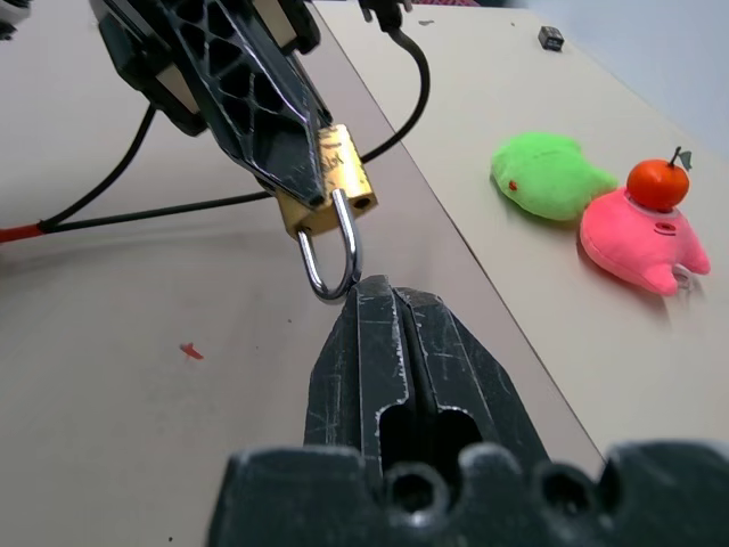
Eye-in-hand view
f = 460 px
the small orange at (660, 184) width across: 0.042 m
